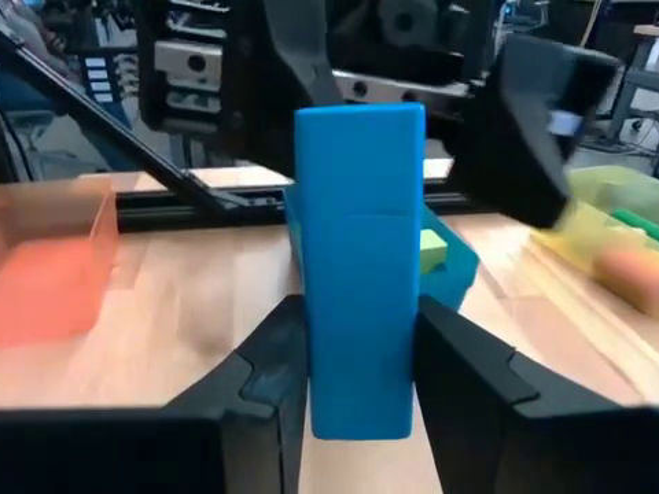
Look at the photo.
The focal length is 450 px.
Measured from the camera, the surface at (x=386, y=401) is 0.103 metres away.
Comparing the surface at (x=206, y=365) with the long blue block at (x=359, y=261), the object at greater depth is the surface at (x=206, y=365).
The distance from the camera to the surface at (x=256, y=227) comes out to 0.512 metres.
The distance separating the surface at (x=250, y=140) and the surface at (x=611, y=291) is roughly 0.406 metres.
